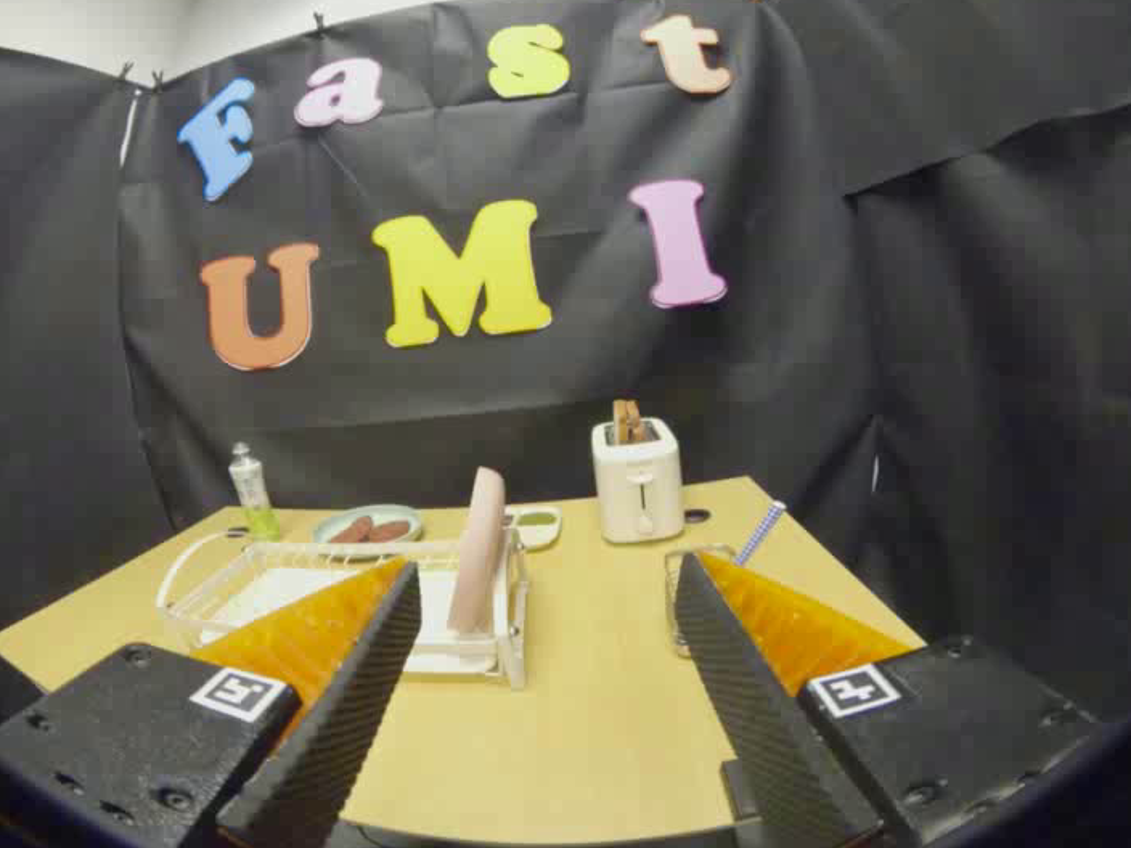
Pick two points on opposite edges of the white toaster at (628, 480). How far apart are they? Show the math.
Physical span ≈ 11.9 cm
Opposite edges: (596, 485), (679, 474)
Span in pixels = √((679 - 596)² + (485 - 474)²) = 84 px
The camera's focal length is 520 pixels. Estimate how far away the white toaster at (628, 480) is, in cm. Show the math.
Depth = focal length × physical span / span in pixels = 520 × 11.9 / 84 = 73.7 cm
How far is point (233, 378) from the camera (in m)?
1.028
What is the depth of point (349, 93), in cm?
100.4
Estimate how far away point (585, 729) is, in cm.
32.3
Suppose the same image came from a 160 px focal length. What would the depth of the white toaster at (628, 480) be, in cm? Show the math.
Depth = focal length × physical span / span in pixels = 160 × 11.9 / 84 = 22.7 cm
